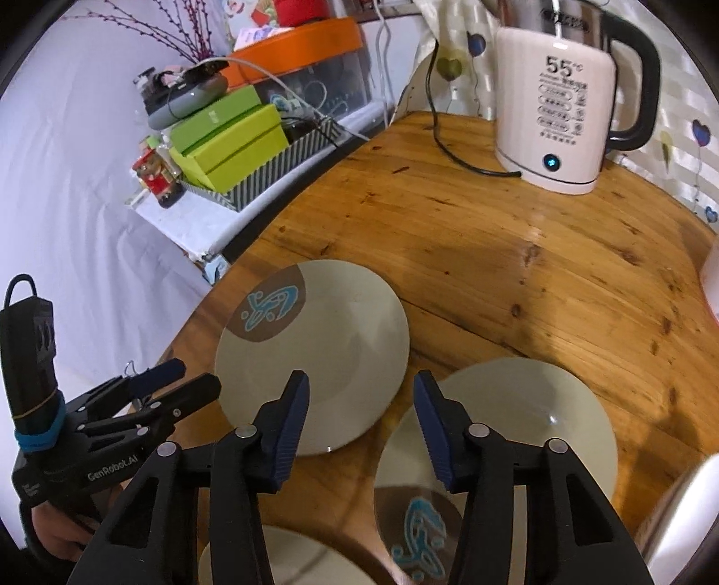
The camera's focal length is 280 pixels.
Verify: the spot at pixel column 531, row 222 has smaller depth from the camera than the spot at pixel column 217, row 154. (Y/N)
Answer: Y.
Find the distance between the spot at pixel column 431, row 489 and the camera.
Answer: 0.125 m.
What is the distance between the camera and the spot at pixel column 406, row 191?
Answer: 0.278 m.
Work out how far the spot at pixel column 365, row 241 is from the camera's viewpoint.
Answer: 0.250 m.
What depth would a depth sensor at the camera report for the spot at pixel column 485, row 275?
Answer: 0.201 m.
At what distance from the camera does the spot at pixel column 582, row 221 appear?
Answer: 0.204 m.
